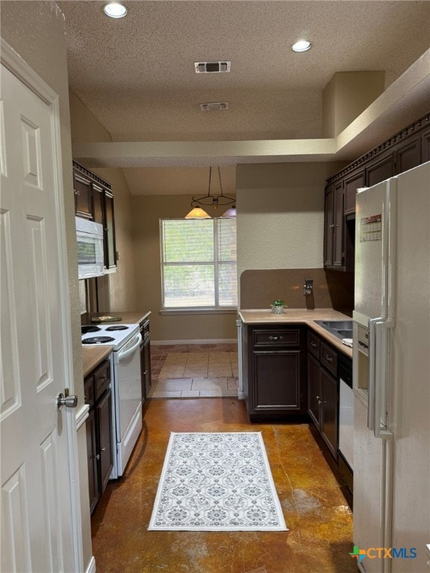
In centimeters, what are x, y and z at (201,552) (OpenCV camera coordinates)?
(-7, 139, 200)

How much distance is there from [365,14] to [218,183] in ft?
13.1

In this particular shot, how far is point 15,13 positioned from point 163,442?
299 centimetres

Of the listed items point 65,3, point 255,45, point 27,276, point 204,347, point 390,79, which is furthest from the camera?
point 204,347

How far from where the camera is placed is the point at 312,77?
3.30 meters

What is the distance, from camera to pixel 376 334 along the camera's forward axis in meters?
1.40

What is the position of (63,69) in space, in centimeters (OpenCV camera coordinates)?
(-65, -93, 164)

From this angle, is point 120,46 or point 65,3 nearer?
point 65,3

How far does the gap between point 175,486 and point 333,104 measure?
3.32 metres

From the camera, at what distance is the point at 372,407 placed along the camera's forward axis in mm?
1449

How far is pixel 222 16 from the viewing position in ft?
7.74

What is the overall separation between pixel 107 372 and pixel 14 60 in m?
1.82

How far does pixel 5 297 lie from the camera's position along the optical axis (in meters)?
1.14

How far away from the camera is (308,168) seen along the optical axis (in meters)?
3.99

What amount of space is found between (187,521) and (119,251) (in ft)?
12.9

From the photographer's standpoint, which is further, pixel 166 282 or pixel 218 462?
pixel 166 282

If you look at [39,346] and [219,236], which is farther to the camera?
[219,236]

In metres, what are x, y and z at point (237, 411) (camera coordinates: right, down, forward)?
(0.22, 1.26, 3.87)

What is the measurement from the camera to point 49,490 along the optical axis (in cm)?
142

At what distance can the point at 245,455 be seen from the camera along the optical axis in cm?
297

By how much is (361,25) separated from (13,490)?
10.2 feet

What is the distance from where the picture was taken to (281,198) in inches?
159

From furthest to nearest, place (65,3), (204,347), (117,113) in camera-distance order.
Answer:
1. (204,347)
2. (117,113)
3. (65,3)
